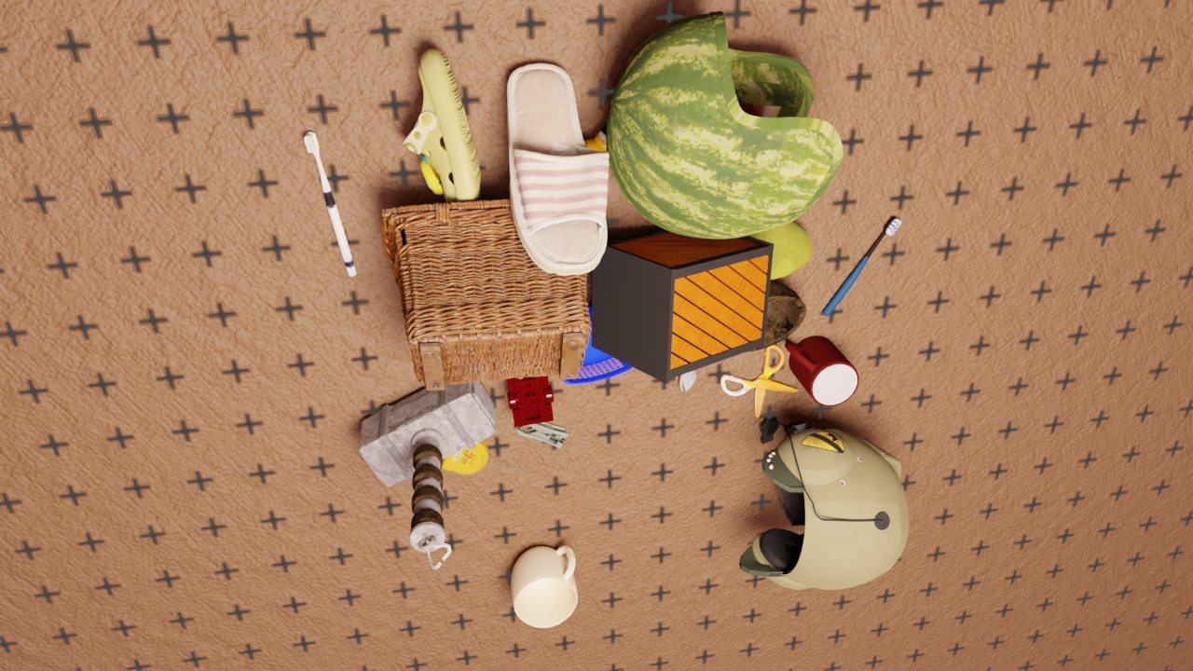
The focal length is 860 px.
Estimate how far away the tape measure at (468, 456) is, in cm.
123.2
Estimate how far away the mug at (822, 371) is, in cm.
123.2
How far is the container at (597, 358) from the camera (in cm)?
115.9
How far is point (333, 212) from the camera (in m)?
1.041
